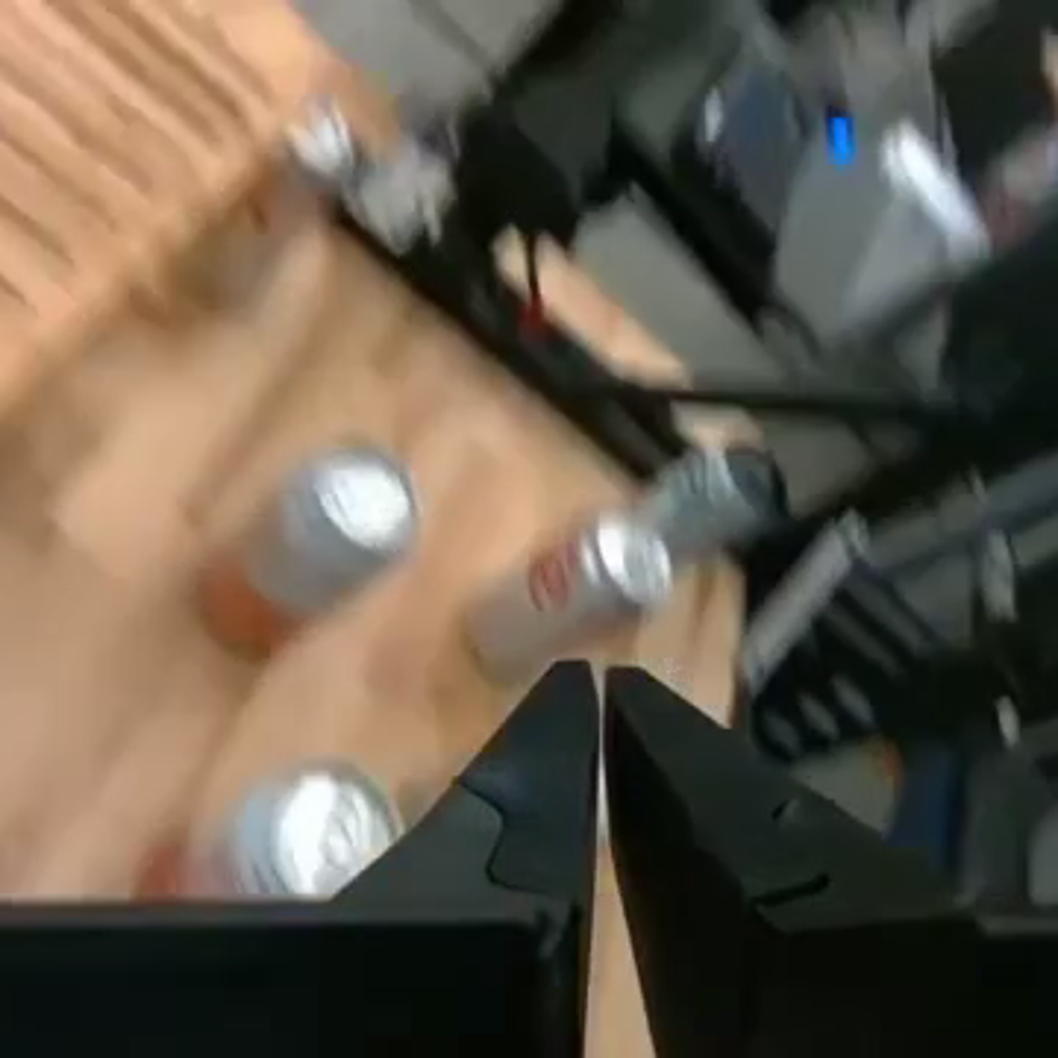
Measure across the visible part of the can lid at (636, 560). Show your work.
Physical size ≈ 5.4 cm
Opposite edges: (599, 523), (668, 591)
Size in the image = √((668 − 599)² + (591 − 523)²) = 97 px
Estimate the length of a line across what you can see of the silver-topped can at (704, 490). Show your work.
Physical size ≈ 5.9 cm
Opposite edges: (687, 456), (731, 542)
Size in the image = √((731 − 687)² + (542 − 456)²) = 97 px
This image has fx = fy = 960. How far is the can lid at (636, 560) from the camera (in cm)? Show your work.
Distance from the camera = focal length × physical size ÷ size in the image = 960 × 5.4 ÷ 97 = 53.4 cm
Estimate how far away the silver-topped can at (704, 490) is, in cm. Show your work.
Distance from the camera = focal length × physical size ÷ size in the image = 960 × 5.9 ÷ 97 = 58.4 cm
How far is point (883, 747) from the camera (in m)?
0.909
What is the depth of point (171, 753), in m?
0.440
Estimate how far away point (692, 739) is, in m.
0.083
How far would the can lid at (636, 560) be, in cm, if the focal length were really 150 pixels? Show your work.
Distance from the camera = focal length × physical size ÷ size in the image = 150 × 5.4 ÷ 97 = 8.4 cm
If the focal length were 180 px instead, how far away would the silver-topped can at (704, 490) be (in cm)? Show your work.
Distance from the camera = focal length × physical size ÷ size in the image = 180 × 5.9 ÷ 97 = 10.9 cm
